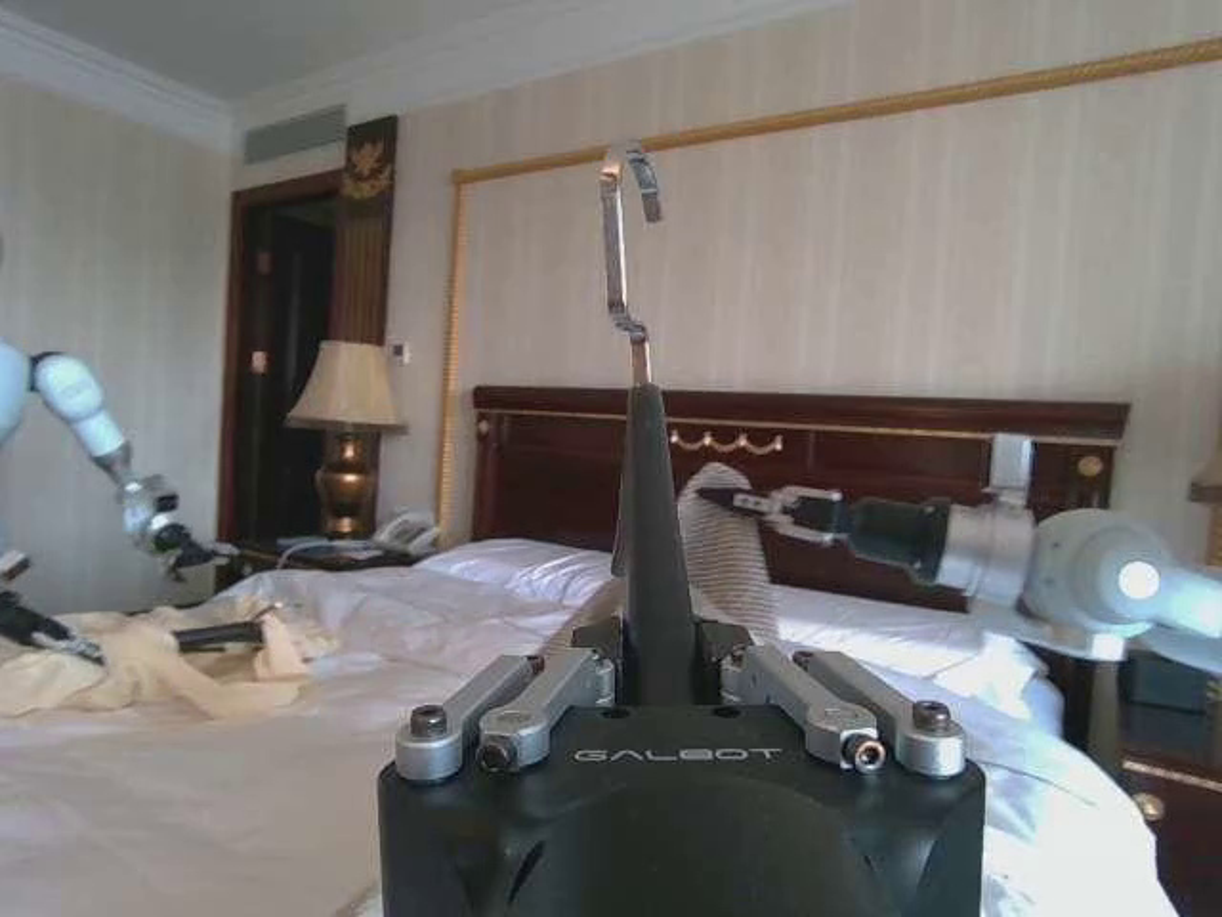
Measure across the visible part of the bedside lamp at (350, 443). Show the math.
Physical size ≈ 62.4 cm
Edges: (323, 343), (367, 505)
Apparent size = √((367 − 323)² + (505 − 343)²) = 168 px
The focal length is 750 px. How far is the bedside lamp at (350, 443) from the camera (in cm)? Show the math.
Distance = focal length × physical size ÷ apparent size = 750 × 62.4 ÷ 168 = 278.6 cm
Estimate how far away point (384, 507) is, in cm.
306.2
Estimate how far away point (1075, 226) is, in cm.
178.8
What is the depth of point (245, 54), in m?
3.081
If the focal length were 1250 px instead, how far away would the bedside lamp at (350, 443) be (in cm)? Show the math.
Distance = focal length × physical size ÷ apparent size = 1250 × 62.4 ÷ 168 = 464.3 cm
